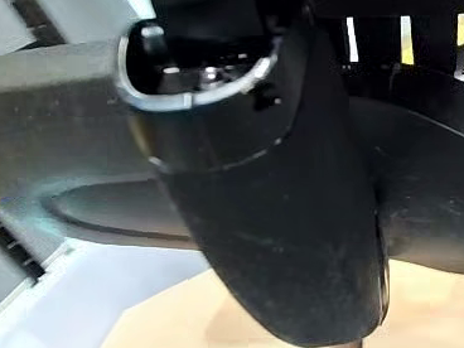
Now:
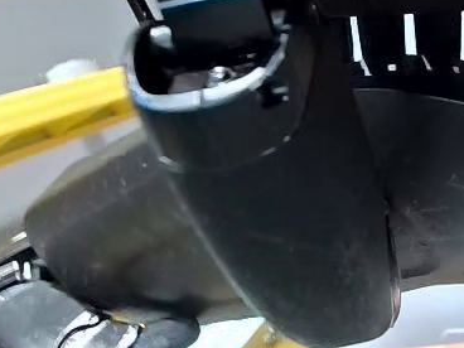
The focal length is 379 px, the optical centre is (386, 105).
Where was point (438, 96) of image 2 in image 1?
moved
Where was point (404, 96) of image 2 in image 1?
moved
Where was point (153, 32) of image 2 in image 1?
on the gripper
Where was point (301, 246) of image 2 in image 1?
on the gripper
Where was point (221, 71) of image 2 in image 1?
moved
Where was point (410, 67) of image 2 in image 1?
moved
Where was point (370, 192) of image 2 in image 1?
on the gripper
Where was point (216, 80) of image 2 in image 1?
moved
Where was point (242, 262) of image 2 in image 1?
on the gripper
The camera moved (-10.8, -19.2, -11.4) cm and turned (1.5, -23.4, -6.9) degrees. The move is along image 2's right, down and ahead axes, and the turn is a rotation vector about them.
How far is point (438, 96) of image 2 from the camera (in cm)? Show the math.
In image 1: it moved, so can't triangulate
Depth by eye ≈ 10.6 cm
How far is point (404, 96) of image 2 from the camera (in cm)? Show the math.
In image 1: it moved, so can't triangulate
Depth by eye ≈ 10.0 cm
